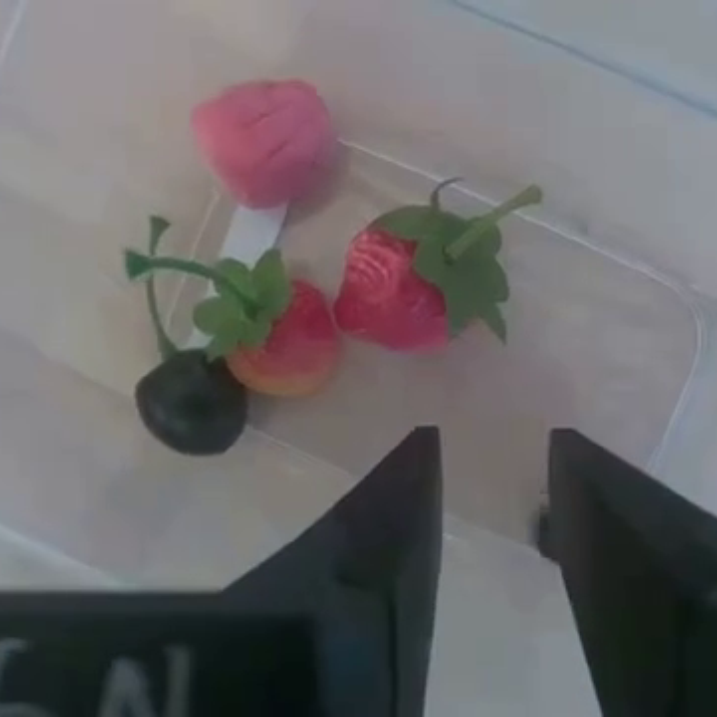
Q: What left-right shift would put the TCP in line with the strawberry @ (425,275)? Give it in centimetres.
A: left: 1.4
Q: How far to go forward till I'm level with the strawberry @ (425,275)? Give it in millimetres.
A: 32
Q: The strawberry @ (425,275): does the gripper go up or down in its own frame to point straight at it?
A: up
